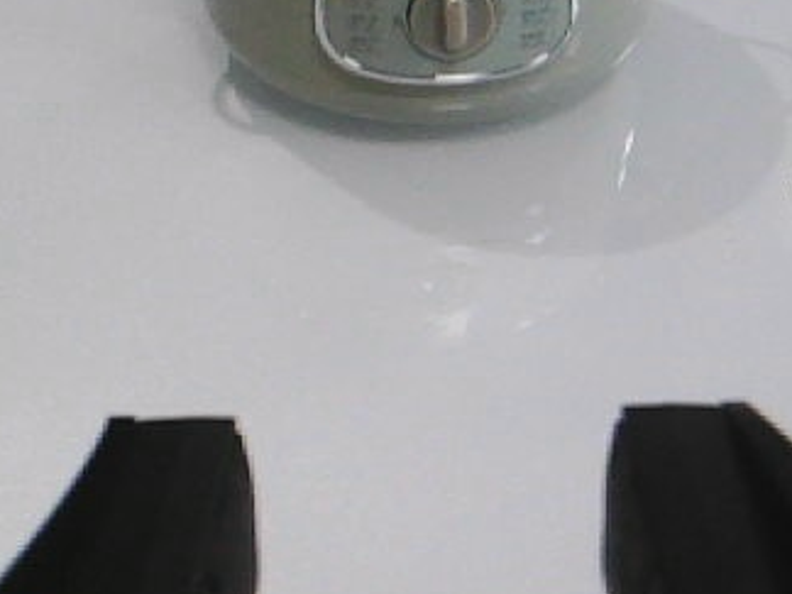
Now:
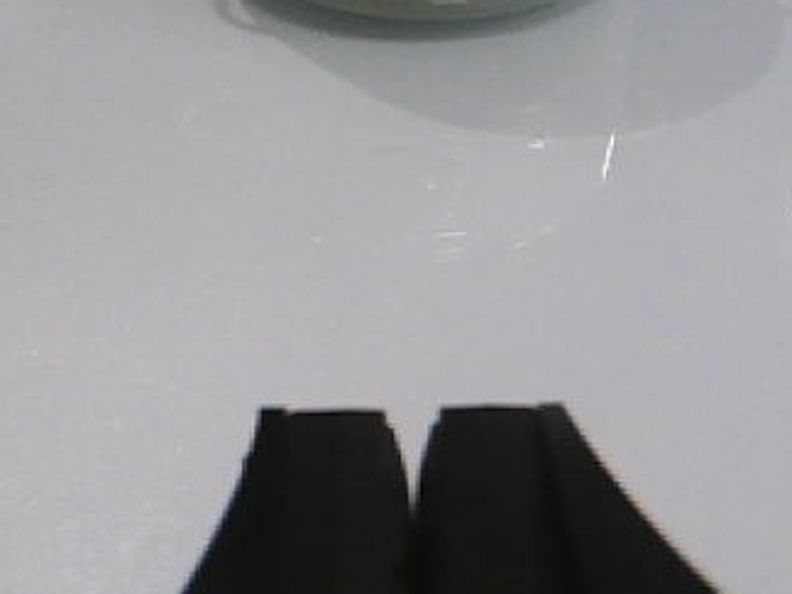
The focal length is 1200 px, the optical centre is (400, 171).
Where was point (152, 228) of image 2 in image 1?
[150, 367]
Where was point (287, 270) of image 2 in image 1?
[285, 418]
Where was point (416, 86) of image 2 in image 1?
[415, 197]
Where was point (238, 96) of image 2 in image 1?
[235, 209]
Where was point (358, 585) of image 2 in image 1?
on the gripper
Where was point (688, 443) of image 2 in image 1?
out of view
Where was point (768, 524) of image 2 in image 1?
out of view
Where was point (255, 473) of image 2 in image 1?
on the gripper
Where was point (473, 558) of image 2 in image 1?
on the gripper
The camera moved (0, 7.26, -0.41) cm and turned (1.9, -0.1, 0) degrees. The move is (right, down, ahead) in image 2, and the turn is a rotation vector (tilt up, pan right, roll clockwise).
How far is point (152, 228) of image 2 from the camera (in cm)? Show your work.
In image 1: (150, 367)
Lens distortion: small
Without the rotation = (150, 367) rotated by (-1.9, 0.1, 0) degrees = (151, 408)
Shift in y = 408 - 228 = 180 px
Pixels from centre = 408 - 171 = 237 px
Depth = (focal length * move down - pixels from centre * move ahead) / shift = (1200 * 7.26 - 237 * (-0.41)) / 180 = (8712 - (-97.17)) / 180 = 8809.17 / 180 = 48.9 cm
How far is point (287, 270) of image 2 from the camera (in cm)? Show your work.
In image 1: (285, 418)
Lens distortion: small
Without the rotation = (285, 418) rotated by (-1.9, 0.1, 0) degrees = (286, 460)
Shift in y = 460 - 270 = 190 px
Pixels from centre = 460 - 171 = 289 px
Depth = (focal length * move down - pixels from centre * move ahead) / shift = (1200 * 7.26 - 289 * (-0.41)) / 190 = (8712 - (-118.49)) / 190 = 8830.49 / 190 = 46.5 cm
